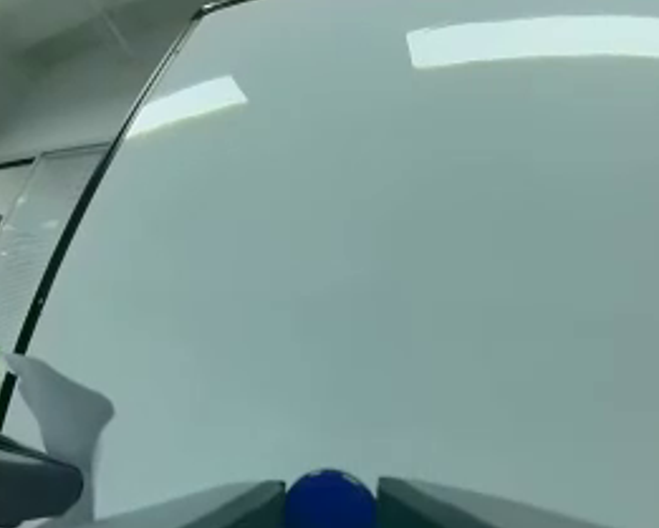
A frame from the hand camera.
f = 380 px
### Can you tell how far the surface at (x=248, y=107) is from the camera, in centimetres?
Depth: 32.2 centimetres.

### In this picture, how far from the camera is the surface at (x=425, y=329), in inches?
About 7.4 inches from the camera.

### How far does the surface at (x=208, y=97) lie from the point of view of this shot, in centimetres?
35.2 centimetres from the camera.

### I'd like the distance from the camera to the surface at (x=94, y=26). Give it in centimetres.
It's 230.8 centimetres away.

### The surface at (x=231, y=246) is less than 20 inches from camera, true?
Yes.

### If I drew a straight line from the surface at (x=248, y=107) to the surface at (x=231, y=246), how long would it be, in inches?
They're about 5.6 inches apart.

